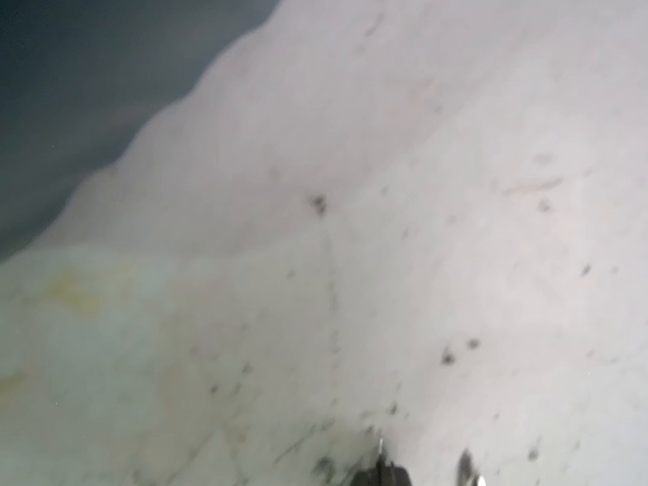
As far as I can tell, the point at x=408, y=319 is 8.7 cm from the camera.
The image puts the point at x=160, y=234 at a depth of 8.7 cm.
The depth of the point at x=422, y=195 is 8.1 cm.
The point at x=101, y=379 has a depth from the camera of 9.7 cm.
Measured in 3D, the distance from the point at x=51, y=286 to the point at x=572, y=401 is 11.9 cm.
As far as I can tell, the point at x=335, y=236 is 8.4 cm from the camera.
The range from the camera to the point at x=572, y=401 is 8.9 cm.
